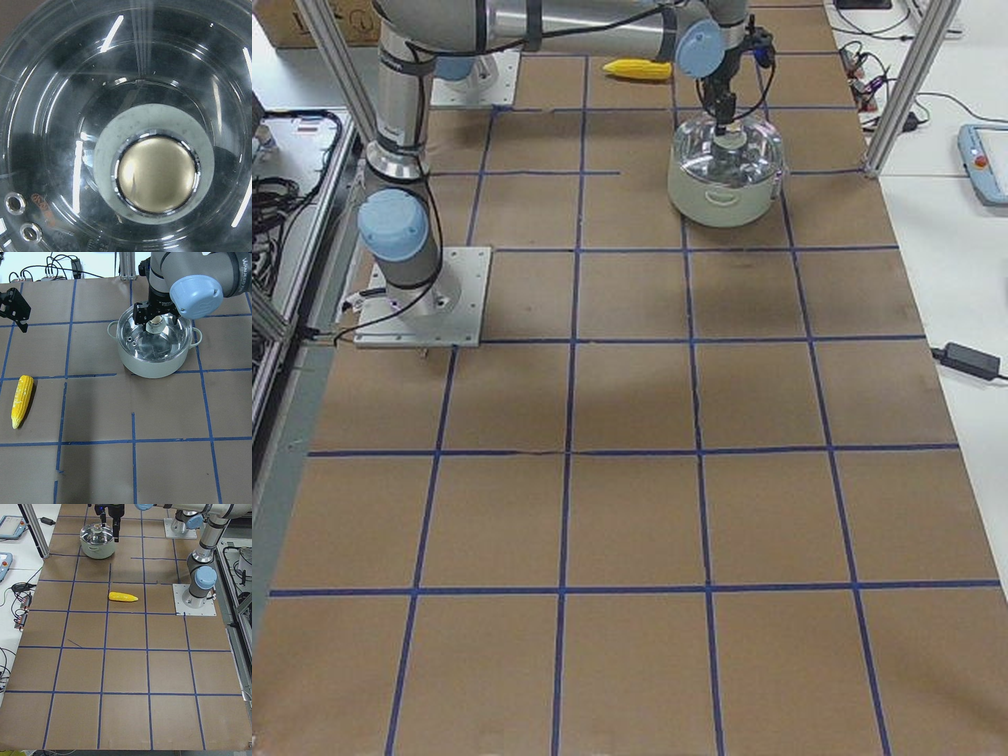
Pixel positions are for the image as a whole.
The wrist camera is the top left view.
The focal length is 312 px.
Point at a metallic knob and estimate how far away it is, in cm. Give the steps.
Position in the image: (156, 175)
Edge pixels: (125, 151), (188, 197)
Size in the image = √((188 − 125)² + (197 − 151)²) = 78 px
Physical size ≈ 3.8 cm
Distance from the camera = focal length × physical size ÷ size in the image = 312 × 3.8 ÷ 78 = 15.2 cm
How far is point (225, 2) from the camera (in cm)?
20.1
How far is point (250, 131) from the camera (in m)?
0.260
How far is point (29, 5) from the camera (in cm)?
32.8
